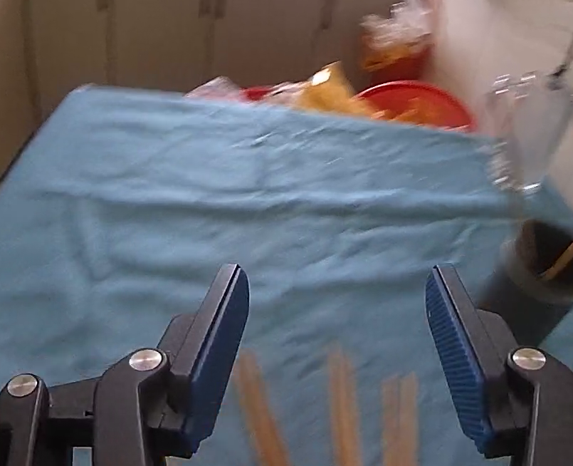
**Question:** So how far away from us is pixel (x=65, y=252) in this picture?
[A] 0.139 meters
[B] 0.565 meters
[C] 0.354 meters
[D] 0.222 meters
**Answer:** [C]

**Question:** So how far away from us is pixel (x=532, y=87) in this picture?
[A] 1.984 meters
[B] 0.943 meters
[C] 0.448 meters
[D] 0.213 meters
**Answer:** [C]

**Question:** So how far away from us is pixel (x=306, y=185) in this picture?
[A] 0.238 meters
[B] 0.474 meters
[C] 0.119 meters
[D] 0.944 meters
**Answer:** [B]

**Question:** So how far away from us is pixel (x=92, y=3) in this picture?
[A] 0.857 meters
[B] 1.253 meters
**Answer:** [B]

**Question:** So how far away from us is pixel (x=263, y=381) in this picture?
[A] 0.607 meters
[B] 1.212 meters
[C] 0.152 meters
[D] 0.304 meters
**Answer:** [D]

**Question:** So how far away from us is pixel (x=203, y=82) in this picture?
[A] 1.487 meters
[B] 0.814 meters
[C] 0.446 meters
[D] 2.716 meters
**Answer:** [A]

